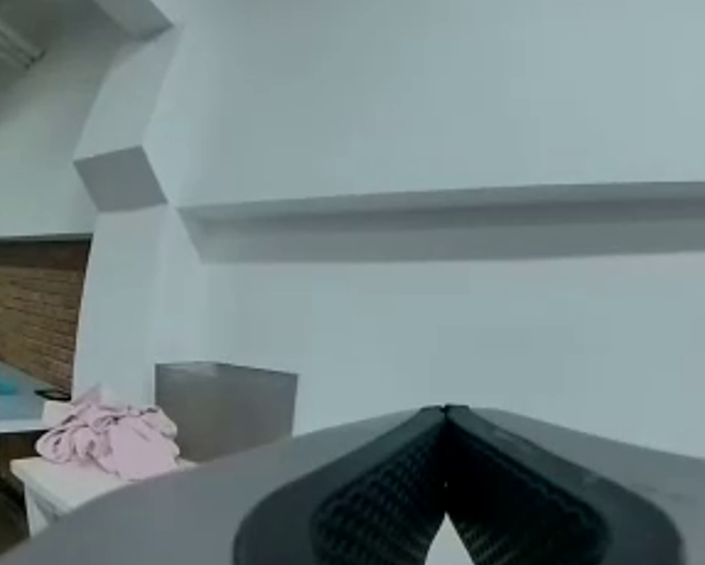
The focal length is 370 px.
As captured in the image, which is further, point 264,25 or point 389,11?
point 264,25

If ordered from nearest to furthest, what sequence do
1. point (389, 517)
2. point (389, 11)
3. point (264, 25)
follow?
point (389, 517)
point (389, 11)
point (264, 25)

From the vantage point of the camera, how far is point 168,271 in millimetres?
1167

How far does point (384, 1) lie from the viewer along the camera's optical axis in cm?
103.1

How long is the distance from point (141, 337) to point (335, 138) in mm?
825

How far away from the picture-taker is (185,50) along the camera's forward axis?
113.3 centimetres

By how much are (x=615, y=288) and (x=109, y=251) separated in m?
1.59

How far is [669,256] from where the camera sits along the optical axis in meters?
0.77

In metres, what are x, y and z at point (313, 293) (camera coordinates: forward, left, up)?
(1.127, 0.118, -0.034)

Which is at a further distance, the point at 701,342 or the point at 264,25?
the point at 264,25

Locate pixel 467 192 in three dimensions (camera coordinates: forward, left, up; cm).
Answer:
(86.4, -28.2, 22.1)

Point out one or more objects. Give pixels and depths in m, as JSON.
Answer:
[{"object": "basket", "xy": [227, 406], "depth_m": 0.892}]

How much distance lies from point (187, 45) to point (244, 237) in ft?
2.33

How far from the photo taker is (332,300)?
110.0 cm

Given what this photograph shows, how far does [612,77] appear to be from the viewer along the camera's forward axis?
72.7 centimetres

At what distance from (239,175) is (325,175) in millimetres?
293

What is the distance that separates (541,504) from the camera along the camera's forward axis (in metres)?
0.07

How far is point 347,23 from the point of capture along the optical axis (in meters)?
1.06
